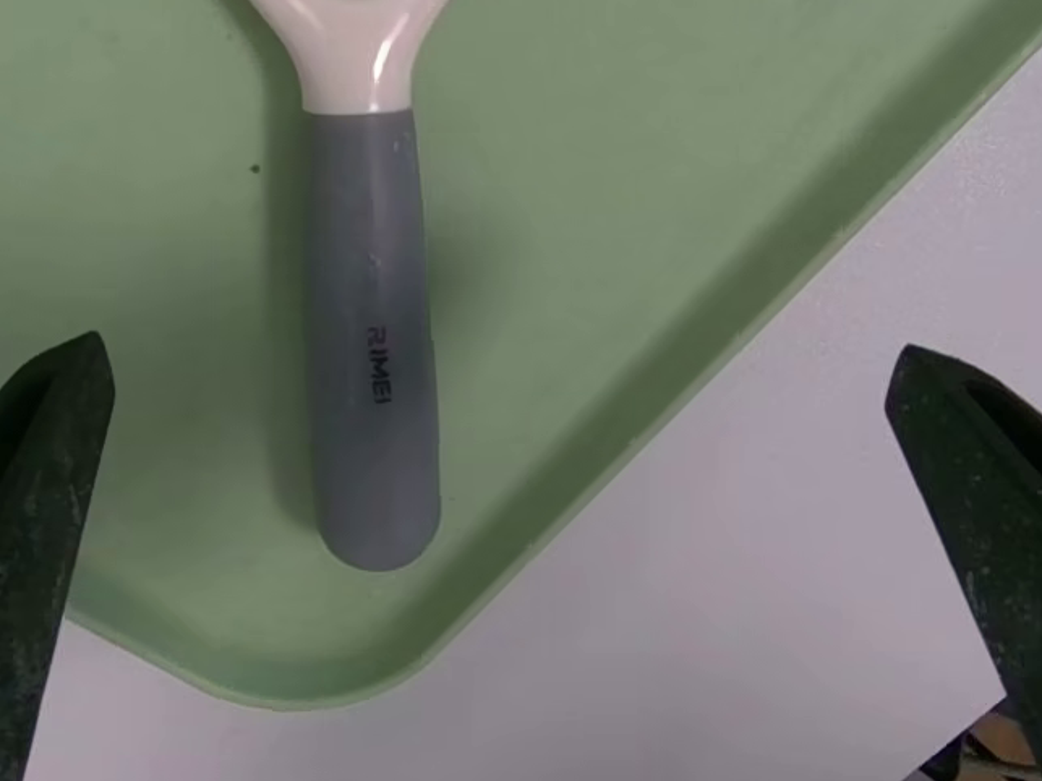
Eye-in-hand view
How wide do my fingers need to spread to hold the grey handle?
0.8 inches.
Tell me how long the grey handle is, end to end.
3.1 inches.
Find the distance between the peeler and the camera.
6.1 inches.
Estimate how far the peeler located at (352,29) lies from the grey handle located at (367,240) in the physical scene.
1.2 inches.
